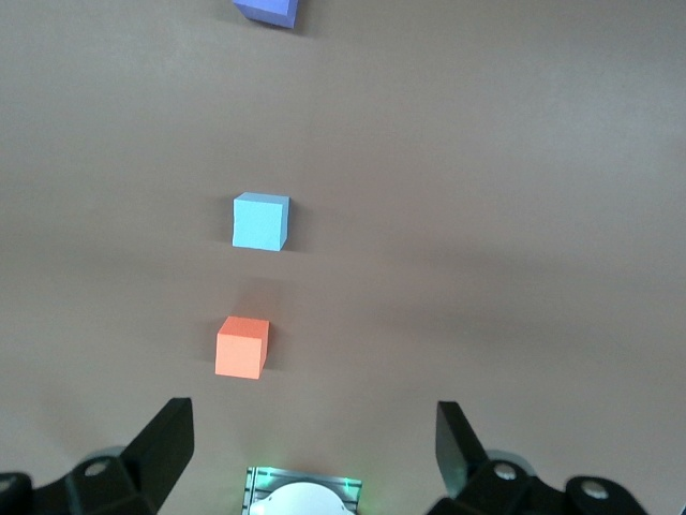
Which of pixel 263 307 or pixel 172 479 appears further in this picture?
pixel 263 307

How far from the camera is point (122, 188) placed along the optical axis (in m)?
0.55

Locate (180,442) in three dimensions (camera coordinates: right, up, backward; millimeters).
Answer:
(-56, -63, -141)

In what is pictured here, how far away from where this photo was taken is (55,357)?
62.4 centimetres

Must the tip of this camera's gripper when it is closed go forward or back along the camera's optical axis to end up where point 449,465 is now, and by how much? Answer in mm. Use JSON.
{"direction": "back", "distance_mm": 34}

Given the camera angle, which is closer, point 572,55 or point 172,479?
point 172,479

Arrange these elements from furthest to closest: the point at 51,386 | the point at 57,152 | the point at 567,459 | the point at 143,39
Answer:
the point at 567,459 > the point at 51,386 > the point at 57,152 > the point at 143,39

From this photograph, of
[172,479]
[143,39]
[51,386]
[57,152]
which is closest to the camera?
[172,479]

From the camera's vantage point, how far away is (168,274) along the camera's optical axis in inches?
23.16

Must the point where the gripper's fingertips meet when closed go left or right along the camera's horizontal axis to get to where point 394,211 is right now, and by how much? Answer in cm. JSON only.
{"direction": "right", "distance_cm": 7.8}

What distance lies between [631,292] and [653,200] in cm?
13.5

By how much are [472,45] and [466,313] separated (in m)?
0.36

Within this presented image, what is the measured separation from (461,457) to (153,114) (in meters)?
0.55

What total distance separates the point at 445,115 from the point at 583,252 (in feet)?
0.91

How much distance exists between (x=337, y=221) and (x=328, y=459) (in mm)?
402

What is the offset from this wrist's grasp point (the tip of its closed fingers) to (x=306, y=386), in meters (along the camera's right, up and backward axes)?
(-0.051, -0.138, -0.481)

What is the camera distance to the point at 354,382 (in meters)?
0.64

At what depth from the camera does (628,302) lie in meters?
0.61

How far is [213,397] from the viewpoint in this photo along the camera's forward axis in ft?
2.13

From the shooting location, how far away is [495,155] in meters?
0.54

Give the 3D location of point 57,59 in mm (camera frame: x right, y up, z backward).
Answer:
(-354, 245, -504)

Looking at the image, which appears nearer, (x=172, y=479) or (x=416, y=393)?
(x=172, y=479)

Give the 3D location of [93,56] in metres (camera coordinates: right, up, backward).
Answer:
(-0.309, 0.248, -0.503)

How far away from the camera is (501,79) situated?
20.35 inches

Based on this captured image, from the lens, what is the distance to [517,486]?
0.10m

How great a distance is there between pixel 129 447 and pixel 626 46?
2.122 ft

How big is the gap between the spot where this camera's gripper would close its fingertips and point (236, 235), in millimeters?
378
